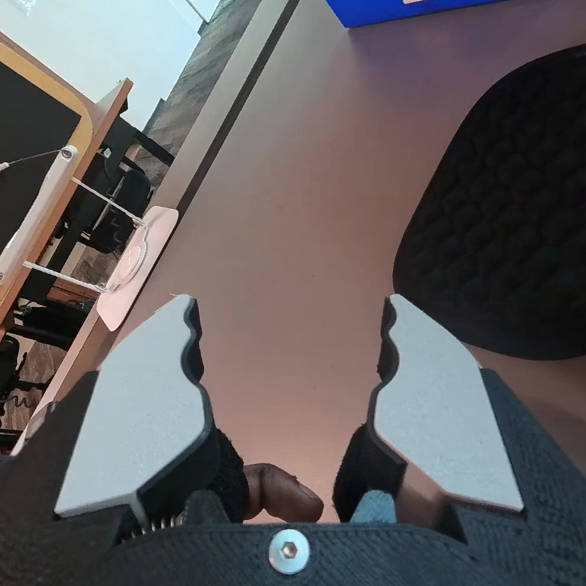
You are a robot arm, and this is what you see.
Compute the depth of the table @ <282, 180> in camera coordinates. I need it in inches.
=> approx. 15.6 inches
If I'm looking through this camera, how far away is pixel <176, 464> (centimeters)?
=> approx. 6.3 centimeters
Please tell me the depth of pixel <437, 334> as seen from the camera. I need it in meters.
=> approx. 0.101 meters
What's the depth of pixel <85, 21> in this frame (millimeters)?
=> approx. 3813 millimeters
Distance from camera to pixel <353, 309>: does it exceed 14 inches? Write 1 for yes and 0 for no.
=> 0
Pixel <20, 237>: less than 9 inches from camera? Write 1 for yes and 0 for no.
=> 0
